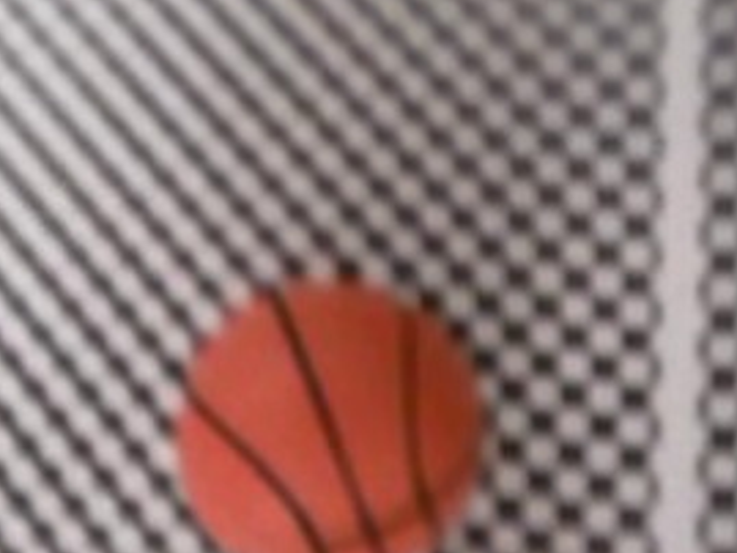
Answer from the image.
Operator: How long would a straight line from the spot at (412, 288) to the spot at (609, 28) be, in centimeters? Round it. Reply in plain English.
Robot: The direct distance between the spot at (412, 288) and the spot at (609, 28) works out to 8 cm.
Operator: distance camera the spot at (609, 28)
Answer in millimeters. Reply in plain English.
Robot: The z-distance from the camera to the spot at (609, 28) is 221 mm.
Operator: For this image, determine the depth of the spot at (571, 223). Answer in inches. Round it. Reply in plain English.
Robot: The spot at (571, 223) has a depth from the camera of 8 in.
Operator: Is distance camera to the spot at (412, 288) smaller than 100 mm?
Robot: No.
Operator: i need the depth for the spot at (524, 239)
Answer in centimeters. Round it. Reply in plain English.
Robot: Measured from the camera, the spot at (524, 239) is 22 cm away.
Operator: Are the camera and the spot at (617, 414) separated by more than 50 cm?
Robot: No.
